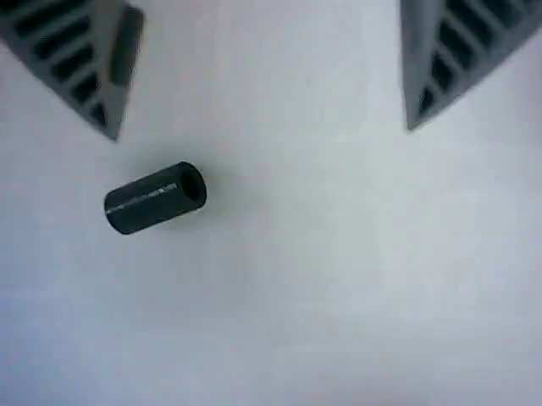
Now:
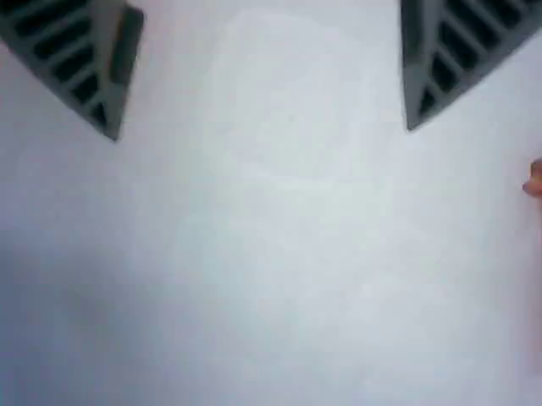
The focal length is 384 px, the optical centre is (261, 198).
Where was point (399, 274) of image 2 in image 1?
[368, 294]
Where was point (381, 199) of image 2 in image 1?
[327, 226]
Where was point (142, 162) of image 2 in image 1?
[80, 243]
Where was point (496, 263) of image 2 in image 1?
[455, 261]
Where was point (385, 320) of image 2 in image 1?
[371, 345]
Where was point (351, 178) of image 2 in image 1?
[294, 213]
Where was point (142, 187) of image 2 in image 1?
[84, 267]
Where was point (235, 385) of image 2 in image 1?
out of view
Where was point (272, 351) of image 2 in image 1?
out of view
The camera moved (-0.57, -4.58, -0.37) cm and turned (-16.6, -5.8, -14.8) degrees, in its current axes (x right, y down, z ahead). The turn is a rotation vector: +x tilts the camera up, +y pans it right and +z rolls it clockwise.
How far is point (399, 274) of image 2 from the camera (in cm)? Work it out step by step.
In image 1: (368, 294)
Lens distortion: small
Without the rotation = (368, 294) rotated by (16.6, 5.8, 14.8) degrees = (392, 212)
Shift in y = 212 − 274 = -62 px
Pixels from centre = 212 − 198 = 14 px
Depth = (focal length × move down − pixels from centre × move ahead) ÷ shift = (384 × (-4.58) − 14 × (-0.37)) ÷ (-62) = (-1758.72 − (-5.18)) ÷ (-62) = -1753.54 ÷ (-62) = 28.3 cm
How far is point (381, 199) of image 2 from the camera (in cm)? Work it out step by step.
In image 1: (327, 226)
Lens distortion: small
Without the rotation = (327, 226) rotated by (16.6, 5.8, 14.8) degrees = (374, 136)
Shift in y = 136 − 199 = -63 px
Pixels from centre = 136 − 198 = -62 px
Depth = (focal length × move down − pixels from centre × move ahead) ÷ shift = (384 × (-4.58) − (-62) × (-0.37)) ÷ (-63) = (-1758.72 − 22.94) ÷ (-63) = -1781.66 ÷ (-63) = 28.3 cm
